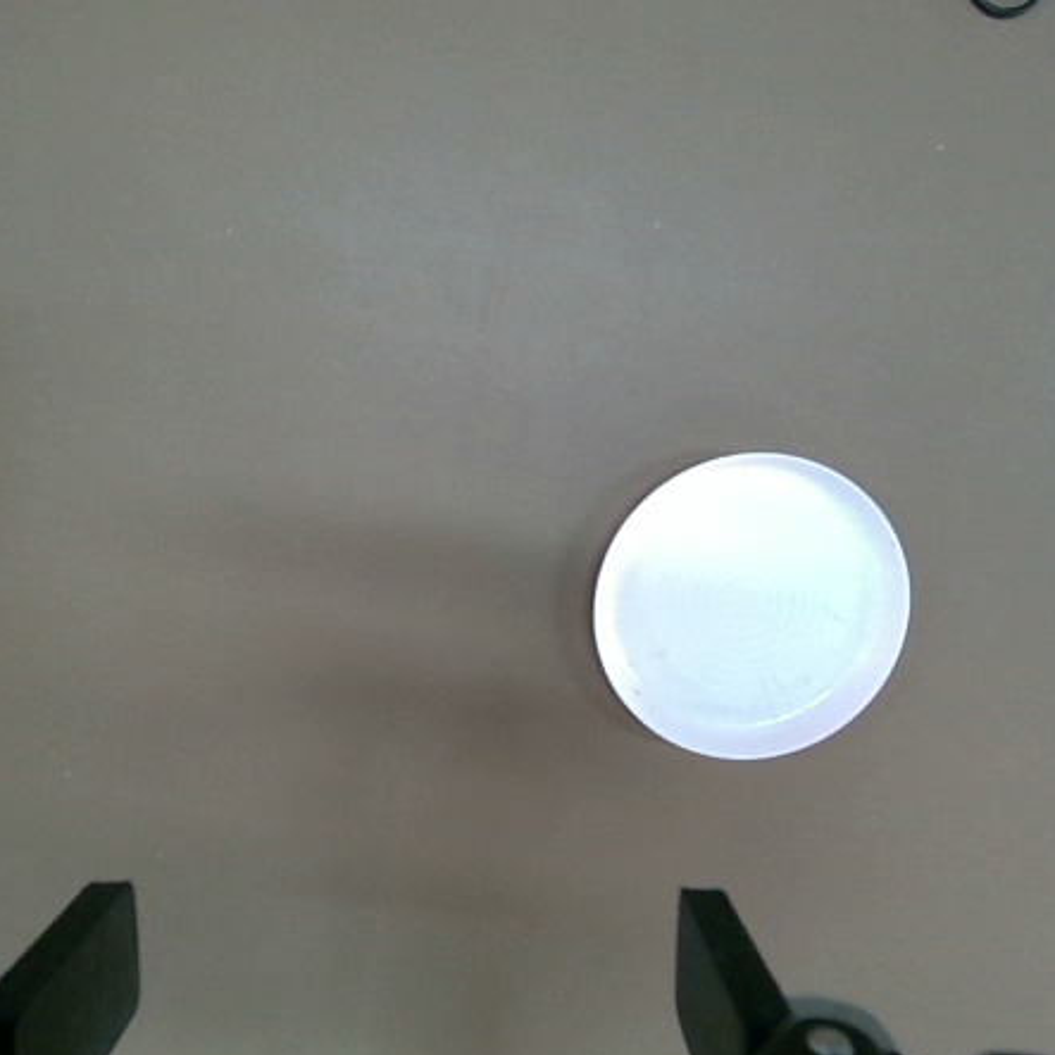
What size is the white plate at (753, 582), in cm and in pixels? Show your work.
Real size ≈ 18.5 cm
Edges: (596, 606), (908, 606)
Apparent size = 908 - 596 = 312 px
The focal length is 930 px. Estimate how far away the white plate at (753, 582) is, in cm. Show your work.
Distance = focal length * real size / apparent size = 930 * 18.5 / 312 = 55.1 cm
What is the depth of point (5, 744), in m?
0.58
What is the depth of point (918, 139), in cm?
50.1
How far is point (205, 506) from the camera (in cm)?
54.7
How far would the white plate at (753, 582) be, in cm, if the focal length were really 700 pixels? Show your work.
Distance = focal length * real size / apparent size = 700 * 18.5 / 312 = 41.5 cm
